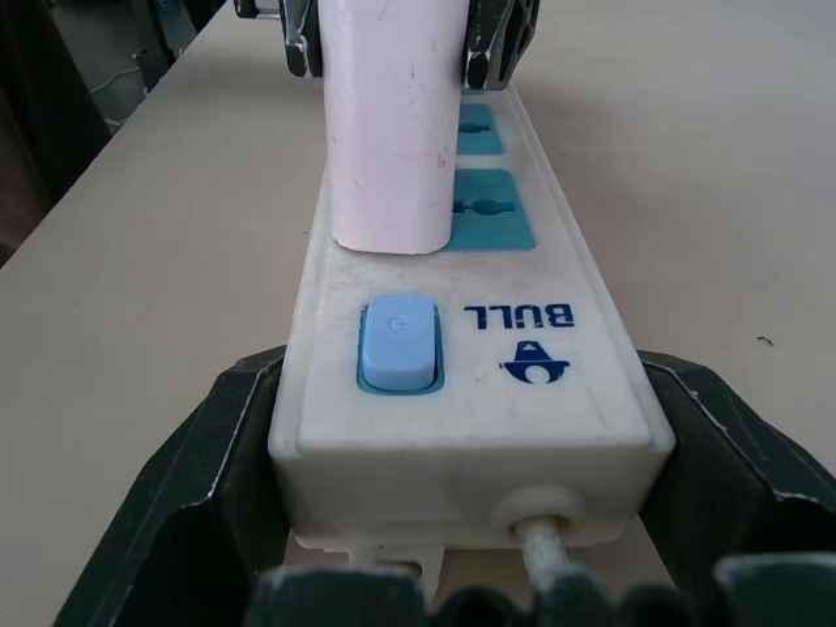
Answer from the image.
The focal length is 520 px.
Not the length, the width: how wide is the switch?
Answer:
Approx. 11 mm
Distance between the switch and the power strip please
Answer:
Approx. 23 mm
